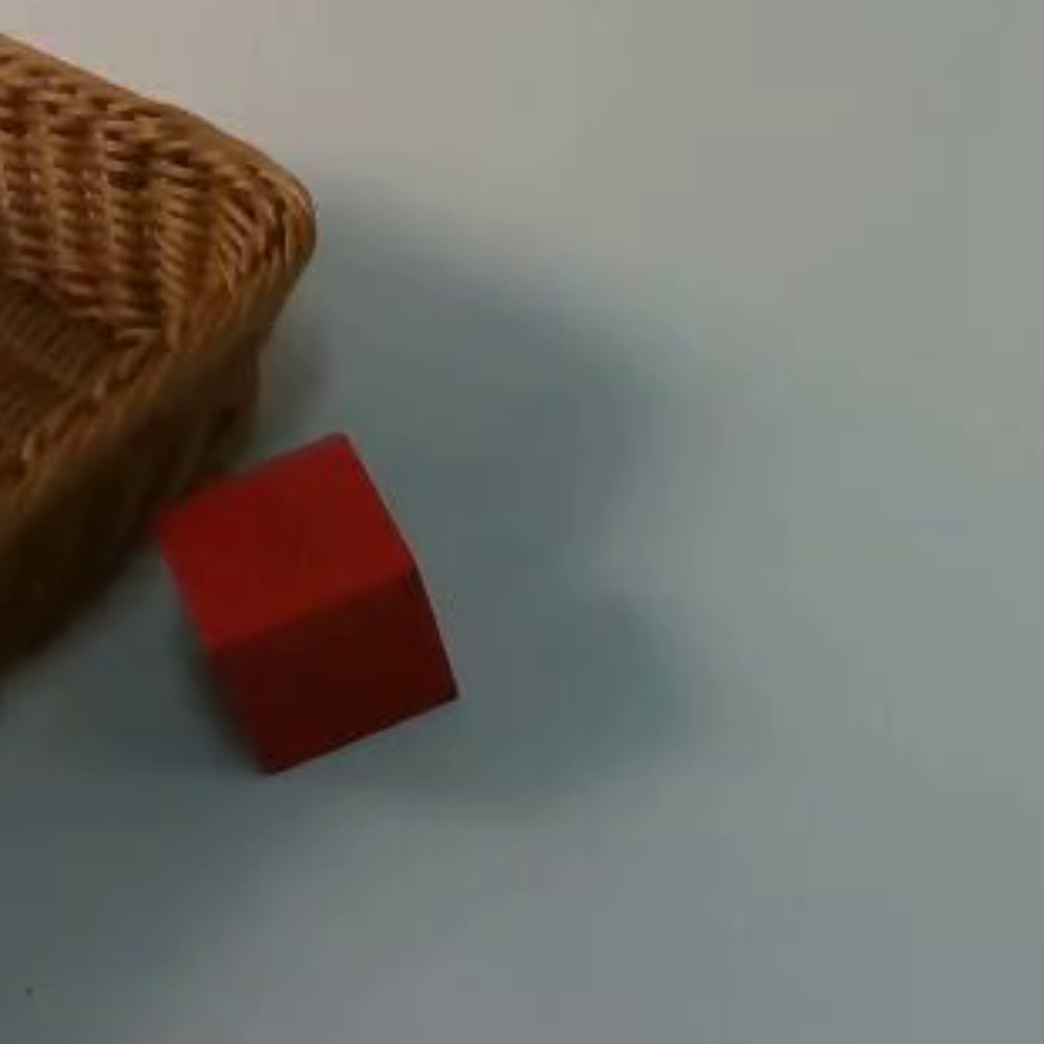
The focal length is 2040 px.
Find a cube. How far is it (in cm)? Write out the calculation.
Position in the image: (310, 595)
Opposite edges: (252, 469), (359, 740)
Size in pixels = sqrt((359 - 252)^2 + (740 - 469)^2) = 291 px
Physical size: about 6.7 cm
Depth = focal length * physical size / size in pixels = 2040 * 6.7 / 291 = 47.0 cm
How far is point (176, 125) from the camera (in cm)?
51.9
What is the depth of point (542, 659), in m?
0.495
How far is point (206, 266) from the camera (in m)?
0.532
